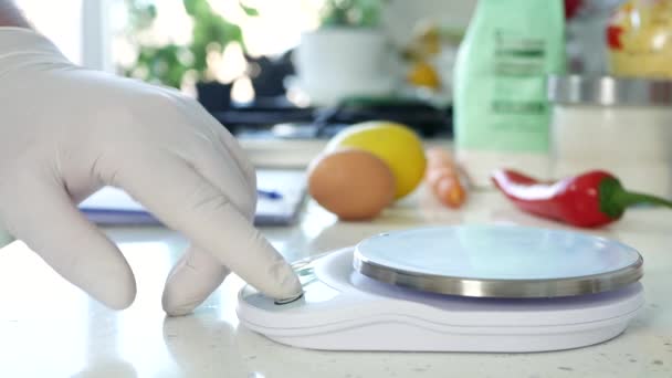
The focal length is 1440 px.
**Question:** Which is at a greater distance from the camera, the blue notebook or the white scale base?
**Answer:** blue notebook

**Question:** Which is at a greater distance from the camera, the round metal platform or the yellow lemon?
**Answer:** yellow lemon

**Question:** Which is at a greater distance from the camera, the brown egg or the digital kitchen scale?
**Answer:** brown egg

**Question:** Which is at a greater distance from the camera, the spot at (389,325) or the spot at (646,60)?
**Answer:** spot at (646,60)

**Question:** Please tell me the depth of the spot at (473,324) as seen from the camera. Report lengths in millimeters. Number only.
**Answer:** 642

**Question:** what is distance of the spot at (158,161) to the camera
Report lengths in millimeters. Number only.
**Answer:** 665

**Question:** Determine the distance from the blue notebook at (265,205) to the white scale base at (430,315). Report lengths in millimeters. Number only.
**Answer:** 386

